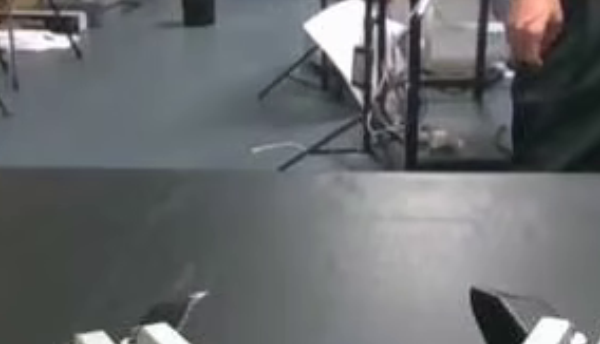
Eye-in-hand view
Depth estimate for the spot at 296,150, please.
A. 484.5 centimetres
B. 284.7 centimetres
B
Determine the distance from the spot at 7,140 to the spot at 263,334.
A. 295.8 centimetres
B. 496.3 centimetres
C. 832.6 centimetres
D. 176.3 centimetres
A
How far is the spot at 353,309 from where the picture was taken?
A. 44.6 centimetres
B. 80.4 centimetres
A
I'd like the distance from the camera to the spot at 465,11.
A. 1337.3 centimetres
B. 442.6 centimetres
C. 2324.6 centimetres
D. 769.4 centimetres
B
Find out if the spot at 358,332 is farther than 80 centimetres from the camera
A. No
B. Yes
A
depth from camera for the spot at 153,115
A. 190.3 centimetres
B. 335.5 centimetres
B
